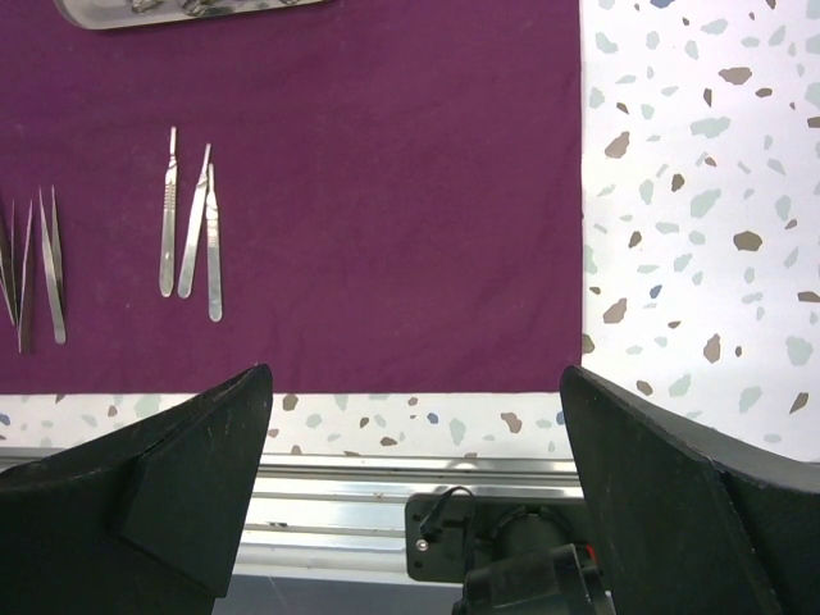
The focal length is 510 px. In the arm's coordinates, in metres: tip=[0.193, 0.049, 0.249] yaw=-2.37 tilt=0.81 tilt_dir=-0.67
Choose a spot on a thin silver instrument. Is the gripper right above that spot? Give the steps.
Thin silver instrument: at (195, 224)
Where the gripper would land: (463, 315)
Gap right in the picture: about -0.215 m
Gap up in the picture: about 0.072 m
Picture right, in the arm's axes = (cos(yaw), sin(yaw)) = (cos(-2.37), sin(-2.37)) = (-0.717, -0.697)
Picture up, in the arm's axes = (-sin(yaw), cos(yaw)) = (0.697, -0.717)
Move = gap right * picture right + gap up * picture up = -0.215 * (-0.717, -0.697) + 0.072 * (0.697, -0.717) = (0.204, 0.098) m
Target = tip + move = (0.193, 0.049) + (0.204, 0.098) = (0.397, 0.147) m
Distance to move = sqrt(0.204^2 + 0.098^2) = 0.226 m
Lined up (within 0.02 m)? 0.226 >= 0.02, so no
